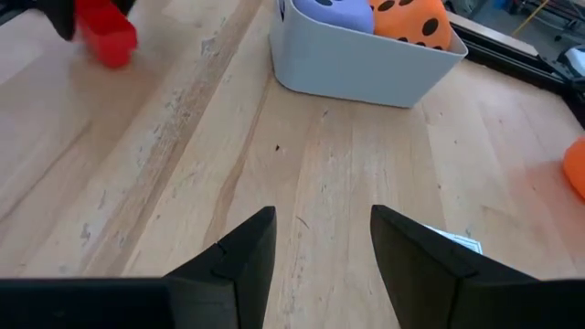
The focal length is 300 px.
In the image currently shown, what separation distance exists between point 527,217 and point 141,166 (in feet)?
1.21

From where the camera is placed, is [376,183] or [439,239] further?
[376,183]

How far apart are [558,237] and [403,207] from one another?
0.18 metres

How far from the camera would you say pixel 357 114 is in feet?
1.05

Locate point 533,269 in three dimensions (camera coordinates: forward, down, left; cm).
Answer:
(26.4, 9.3, -21.6)

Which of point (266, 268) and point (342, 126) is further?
point (342, 126)

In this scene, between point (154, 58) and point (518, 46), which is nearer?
point (154, 58)

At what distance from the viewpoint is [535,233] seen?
29.2 cm

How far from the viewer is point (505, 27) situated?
9.872ft

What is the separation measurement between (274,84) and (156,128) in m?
0.13

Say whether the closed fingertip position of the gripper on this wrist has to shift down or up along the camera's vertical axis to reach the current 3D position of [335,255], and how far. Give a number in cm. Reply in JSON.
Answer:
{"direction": "down", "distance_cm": 4.7}

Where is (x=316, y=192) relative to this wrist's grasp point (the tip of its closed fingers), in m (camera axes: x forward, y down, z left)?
(0.135, 0.003, -0.008)

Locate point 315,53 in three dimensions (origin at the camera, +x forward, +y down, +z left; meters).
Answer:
(0.270, -0.103, -0.020)

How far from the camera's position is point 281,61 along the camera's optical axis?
291 mm

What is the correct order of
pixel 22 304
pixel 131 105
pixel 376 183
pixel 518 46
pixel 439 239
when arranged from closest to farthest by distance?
pixel 22 304
pixel 439 239
pixel 131 105
pixel 376 183
pixel 518 46

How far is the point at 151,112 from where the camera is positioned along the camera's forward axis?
0.24 metres

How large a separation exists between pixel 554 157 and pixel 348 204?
0.34 m

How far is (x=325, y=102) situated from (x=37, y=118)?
0.24 metres

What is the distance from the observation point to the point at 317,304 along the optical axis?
0.630ft

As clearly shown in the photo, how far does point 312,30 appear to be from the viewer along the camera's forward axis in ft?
0.82

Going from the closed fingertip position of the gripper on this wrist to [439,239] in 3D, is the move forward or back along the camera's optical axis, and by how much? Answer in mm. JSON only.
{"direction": "back", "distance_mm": 35}

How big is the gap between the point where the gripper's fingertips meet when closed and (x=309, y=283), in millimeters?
108

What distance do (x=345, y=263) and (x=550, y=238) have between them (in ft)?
0.77

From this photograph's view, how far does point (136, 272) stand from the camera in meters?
0.17

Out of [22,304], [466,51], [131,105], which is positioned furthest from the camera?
[466,51]

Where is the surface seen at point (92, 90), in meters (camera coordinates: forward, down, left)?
(0.238, -0.061, 0.163)

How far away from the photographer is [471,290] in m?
0.05
